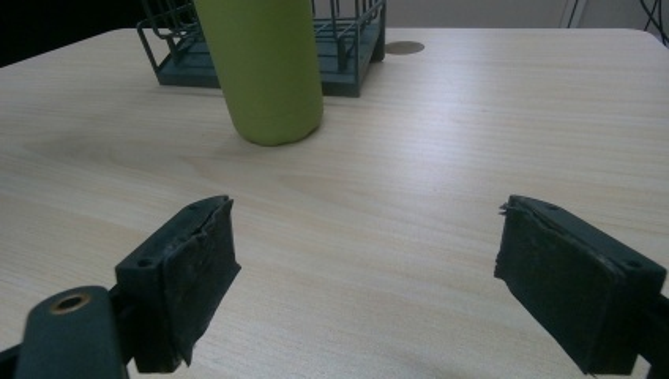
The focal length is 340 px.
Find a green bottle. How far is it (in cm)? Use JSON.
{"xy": [259, 30], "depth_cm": 19.9}
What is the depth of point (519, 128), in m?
0.24
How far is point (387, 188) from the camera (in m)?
0.20
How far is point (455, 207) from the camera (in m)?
0.19
